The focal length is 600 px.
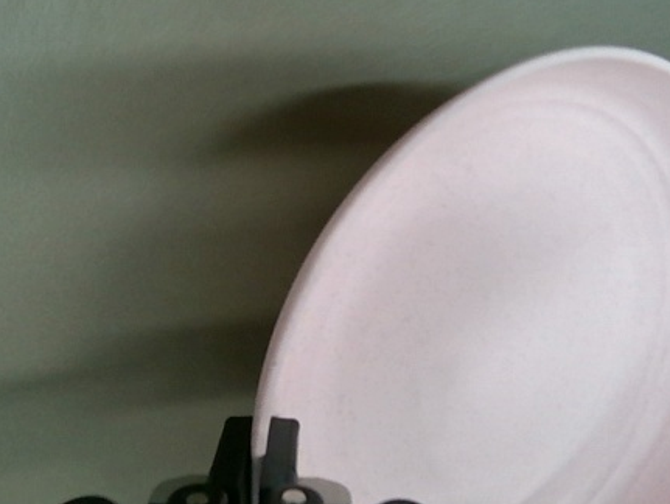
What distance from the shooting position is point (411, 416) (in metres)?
0.187

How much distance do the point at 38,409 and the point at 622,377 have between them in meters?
0.196

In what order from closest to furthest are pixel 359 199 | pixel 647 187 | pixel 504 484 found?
pixel 359 199 → pixel 647 187 → pixel 504 484

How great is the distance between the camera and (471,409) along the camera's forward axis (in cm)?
19.6

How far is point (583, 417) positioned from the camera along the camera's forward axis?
0.214 m

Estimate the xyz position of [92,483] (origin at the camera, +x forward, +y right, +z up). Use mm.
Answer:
(199, -82, -78)

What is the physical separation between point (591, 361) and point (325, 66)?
0.132 metres

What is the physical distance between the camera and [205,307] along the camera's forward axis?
195 millimetres

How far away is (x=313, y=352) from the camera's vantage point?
163 millimetres

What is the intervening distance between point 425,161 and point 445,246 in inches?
1.09

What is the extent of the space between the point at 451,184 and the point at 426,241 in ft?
0.056

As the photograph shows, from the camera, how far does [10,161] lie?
0.165 meters

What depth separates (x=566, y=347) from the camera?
0.662 feet

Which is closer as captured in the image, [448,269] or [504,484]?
[448,269]

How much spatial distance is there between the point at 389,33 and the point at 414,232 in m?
0.068

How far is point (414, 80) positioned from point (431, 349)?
0.086 meters

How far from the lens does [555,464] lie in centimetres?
21.7

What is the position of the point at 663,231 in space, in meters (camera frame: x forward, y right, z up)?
(0.195, 0.103, 0.007)

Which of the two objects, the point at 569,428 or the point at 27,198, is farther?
the point at 569,428

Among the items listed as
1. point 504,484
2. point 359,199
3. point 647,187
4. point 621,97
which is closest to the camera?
point 359,199

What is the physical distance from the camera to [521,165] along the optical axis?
16.8cm

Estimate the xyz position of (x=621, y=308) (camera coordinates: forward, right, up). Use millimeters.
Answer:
(205, 95, -19)

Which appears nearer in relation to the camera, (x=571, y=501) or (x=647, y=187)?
(x=647, y=187)
